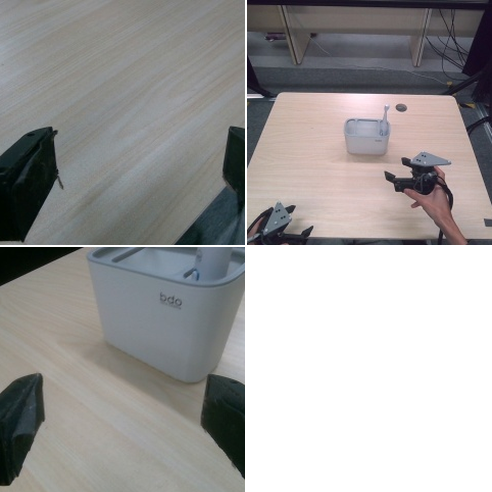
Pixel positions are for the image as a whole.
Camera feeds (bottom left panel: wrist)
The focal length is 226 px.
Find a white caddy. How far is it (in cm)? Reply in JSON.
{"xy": [164, 320], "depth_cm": 19.9}
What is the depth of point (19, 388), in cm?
8.3
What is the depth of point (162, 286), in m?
0.178
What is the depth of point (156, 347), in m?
0.232
